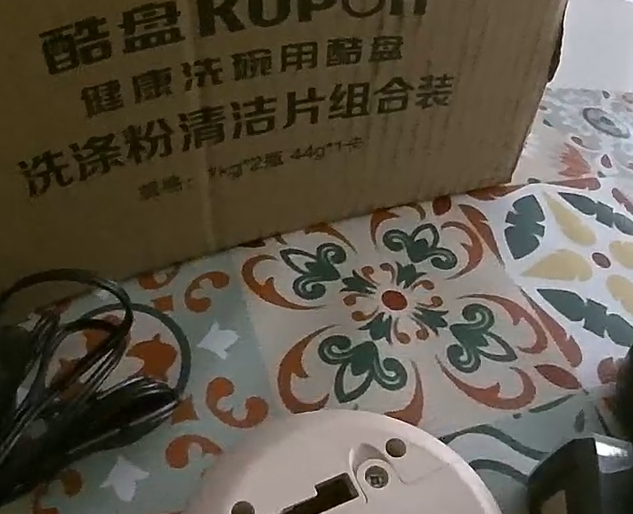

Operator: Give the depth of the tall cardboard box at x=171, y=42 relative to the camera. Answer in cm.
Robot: 12.9 cm
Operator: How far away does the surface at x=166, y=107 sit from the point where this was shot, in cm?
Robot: 14.3 cm
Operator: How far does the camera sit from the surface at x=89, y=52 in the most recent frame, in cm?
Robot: 12.2 cm
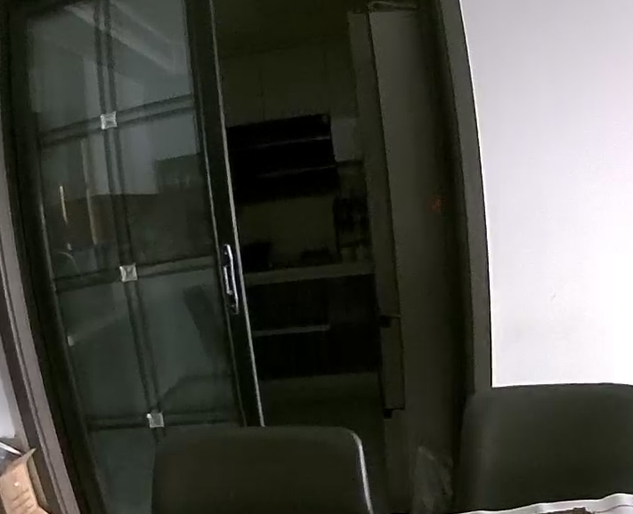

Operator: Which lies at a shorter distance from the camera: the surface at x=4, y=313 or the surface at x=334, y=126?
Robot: the surface at x=4, y=313
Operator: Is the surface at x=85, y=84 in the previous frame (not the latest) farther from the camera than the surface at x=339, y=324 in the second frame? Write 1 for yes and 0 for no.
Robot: 0
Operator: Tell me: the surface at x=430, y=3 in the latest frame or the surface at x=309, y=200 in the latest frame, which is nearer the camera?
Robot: the surface at x=430, y=3 in the latest frame
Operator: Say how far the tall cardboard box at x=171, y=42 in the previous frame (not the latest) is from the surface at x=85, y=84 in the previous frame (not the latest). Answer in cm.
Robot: 2.4 cm
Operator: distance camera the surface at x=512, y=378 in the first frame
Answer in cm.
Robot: 15.6 cm
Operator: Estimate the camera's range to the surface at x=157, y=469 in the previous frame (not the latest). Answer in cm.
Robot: 13.2 cm
